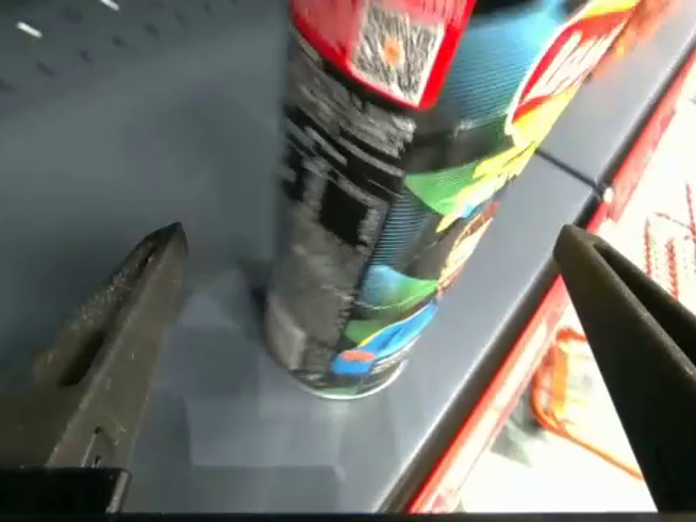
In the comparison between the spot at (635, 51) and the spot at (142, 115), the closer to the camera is the spot at (142, 115).
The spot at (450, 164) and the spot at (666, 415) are 0.061 m apart.
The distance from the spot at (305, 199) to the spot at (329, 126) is 0.027 m.
